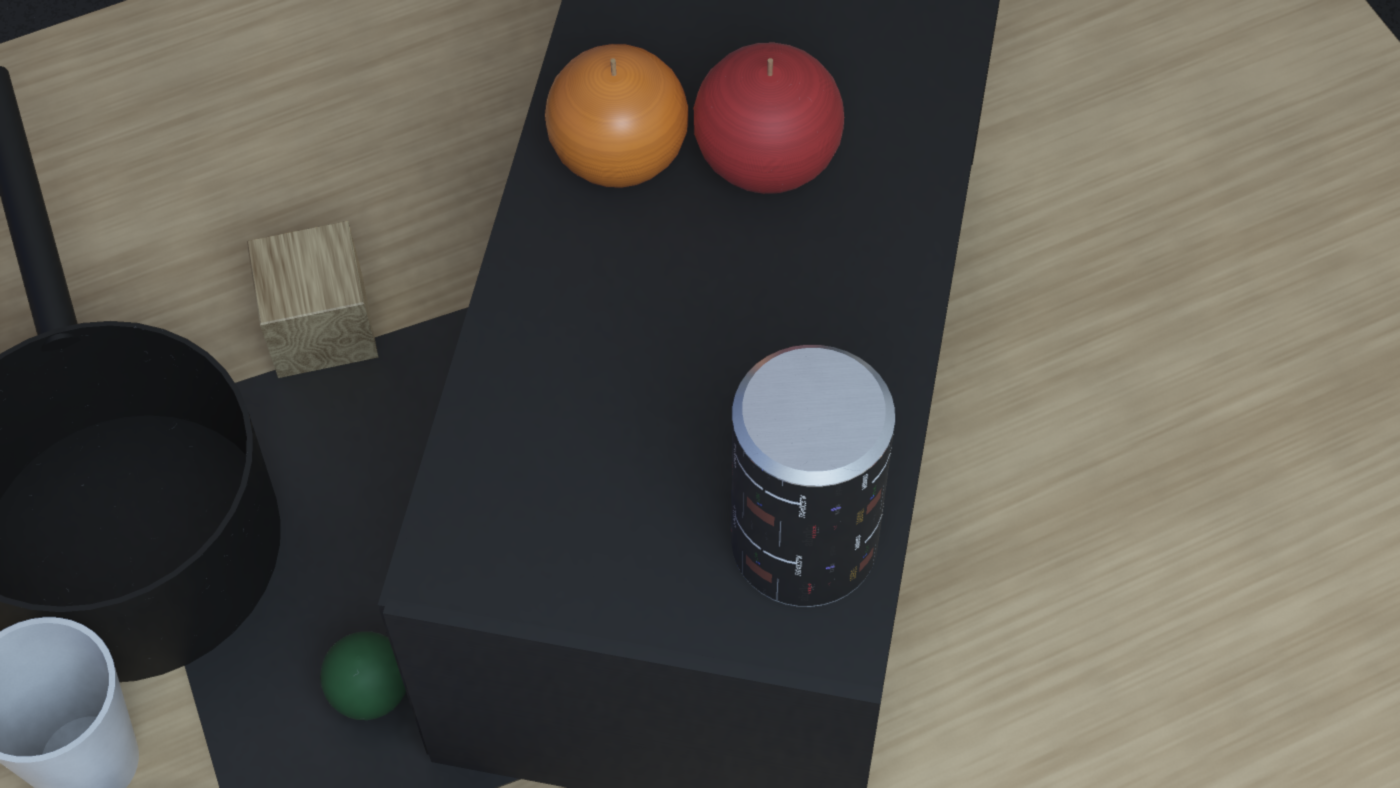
Which is closer to the camera if you compare the pot near (121, 466) and the can near (809, 473)?
Answer:
The can.
Depth-wise, which is further back, the surface at (471, 266) or the surface at (837, 131)?
Answer:
The surface at (471, 266).
Using depth, how far is the cube near (311, 299) from the pot near (121, 466)? (in inches)
Answer:
5.6 inches.
